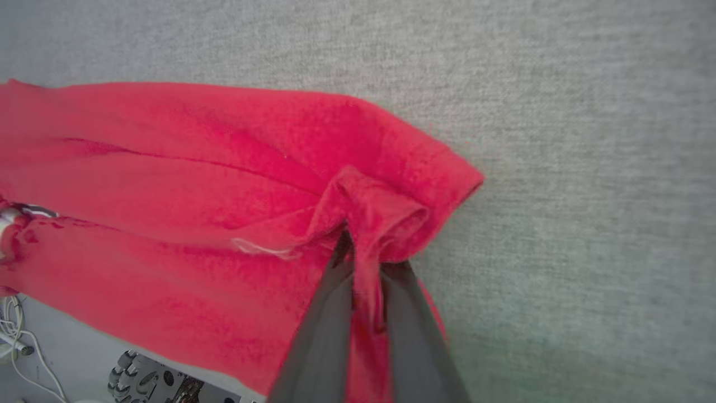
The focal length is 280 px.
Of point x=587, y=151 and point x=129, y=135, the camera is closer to point x=587, y=151.
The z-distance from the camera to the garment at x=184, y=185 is 12.4 centimeters.
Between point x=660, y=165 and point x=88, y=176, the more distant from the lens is point x=88, y=176.
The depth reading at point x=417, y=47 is 8.7 centimeters.
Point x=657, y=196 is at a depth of 7.0 centimeters.
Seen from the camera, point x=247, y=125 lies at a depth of 10.6 centimeters.
